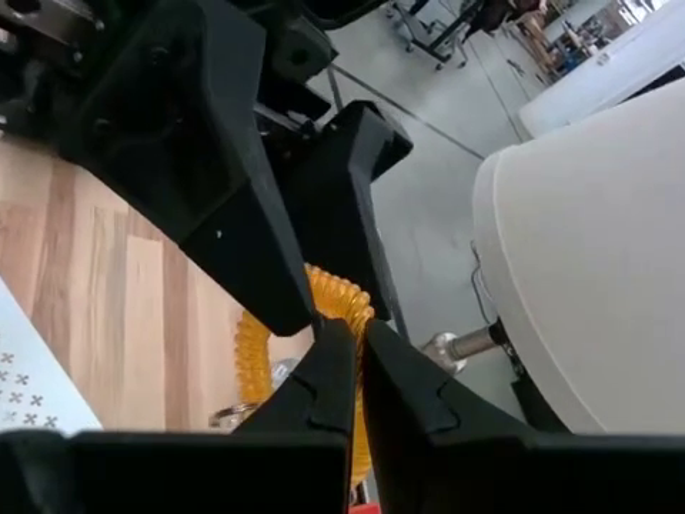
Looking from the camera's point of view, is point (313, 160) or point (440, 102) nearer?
point (313, 160)

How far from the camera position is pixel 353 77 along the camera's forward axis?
11.040ft

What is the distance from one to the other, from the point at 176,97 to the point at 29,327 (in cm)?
25.3

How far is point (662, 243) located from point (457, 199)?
356.5 cm

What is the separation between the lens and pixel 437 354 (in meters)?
0.419

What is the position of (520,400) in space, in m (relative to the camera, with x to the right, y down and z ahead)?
(1.041, 0.846, 2.793)

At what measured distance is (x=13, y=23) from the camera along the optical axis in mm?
103

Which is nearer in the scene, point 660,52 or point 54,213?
point 54,213

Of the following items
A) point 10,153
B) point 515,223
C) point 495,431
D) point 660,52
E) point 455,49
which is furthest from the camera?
point 455,49

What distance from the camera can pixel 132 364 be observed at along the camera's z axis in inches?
18.19

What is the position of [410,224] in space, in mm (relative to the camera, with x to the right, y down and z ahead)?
(419, -202, 2956)

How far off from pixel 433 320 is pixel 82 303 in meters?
2.295

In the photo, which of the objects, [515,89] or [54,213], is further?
[515,89]

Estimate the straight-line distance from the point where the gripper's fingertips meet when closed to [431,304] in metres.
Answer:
2.622

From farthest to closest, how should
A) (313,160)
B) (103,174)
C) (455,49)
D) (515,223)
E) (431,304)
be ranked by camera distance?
(455,49) → (431,304) → (515,223) → (313,160) → (103,174)

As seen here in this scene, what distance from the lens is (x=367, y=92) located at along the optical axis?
343.4 centimetres

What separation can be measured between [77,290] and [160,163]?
409mm

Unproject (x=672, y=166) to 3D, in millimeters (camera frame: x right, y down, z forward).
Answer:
(158, -44, 233)

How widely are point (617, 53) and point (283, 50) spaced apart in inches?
199.32

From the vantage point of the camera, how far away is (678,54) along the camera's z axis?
4006 mm

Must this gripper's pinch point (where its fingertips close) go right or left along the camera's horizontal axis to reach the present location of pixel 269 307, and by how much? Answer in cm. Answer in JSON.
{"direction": "left", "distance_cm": 2.1}

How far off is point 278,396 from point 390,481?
0.025 metres

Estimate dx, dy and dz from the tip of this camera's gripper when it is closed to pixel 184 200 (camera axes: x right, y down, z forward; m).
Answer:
(-0.044, -0.034, 0.007)

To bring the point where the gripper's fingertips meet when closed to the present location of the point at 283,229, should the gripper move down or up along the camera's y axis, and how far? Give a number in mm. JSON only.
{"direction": "up", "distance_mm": 26}

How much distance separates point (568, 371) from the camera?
0.240 metres

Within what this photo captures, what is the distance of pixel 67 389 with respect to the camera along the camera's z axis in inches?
11.32

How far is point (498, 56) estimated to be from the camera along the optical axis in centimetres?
530.2
